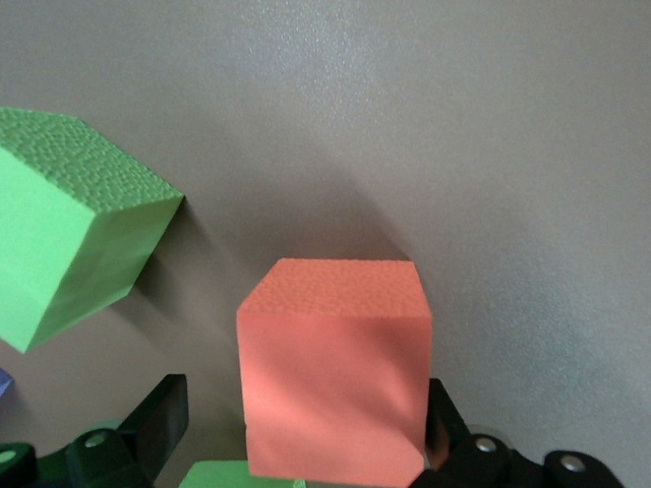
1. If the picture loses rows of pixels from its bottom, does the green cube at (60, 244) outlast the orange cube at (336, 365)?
Yes.
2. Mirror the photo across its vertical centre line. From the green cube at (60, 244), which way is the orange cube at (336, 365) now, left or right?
Left.
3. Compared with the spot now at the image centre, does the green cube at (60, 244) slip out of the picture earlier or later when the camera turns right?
Earlier.
